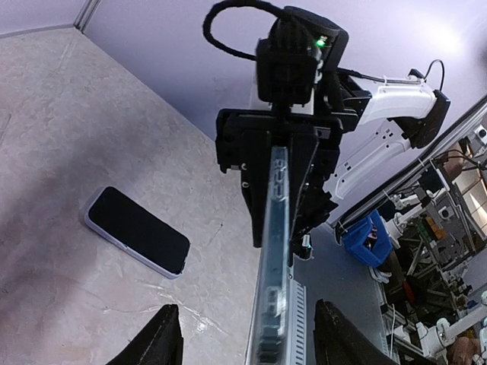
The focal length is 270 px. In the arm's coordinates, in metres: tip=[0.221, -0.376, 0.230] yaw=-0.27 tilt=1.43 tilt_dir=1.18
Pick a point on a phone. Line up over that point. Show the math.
Phone: at (114, 216)
Where the gripper would land: (247, 315)
Error right in the picture ≈ -0.049 m
Error up in the picture ≈ 0.188 m
Picture right, in the arm's axes = (cos(yaw), sin(yaw)) = (cos(-0.27), sin(-0.27)) = (0.964, -0.267)
Picture up, in the arm's axes = (-sin(yaw), cos(yaw)) = (0.267, 0.964)
Move = error right × picture right + error up × picture up = -0.049 × (0.964, -0.267) + 0.188 × (0.267, 0.964) = (0.003, 0.194) m
Goal = tip + move = (0.221, -0.376) + (0.003, 0.194) = (0.224, -0.182) m
Distance to move = √(0.003² + 0.194²) = 0.194 m
Lined up before the move (within 0.02 m)? 0.194 ≥ 0.02, so no
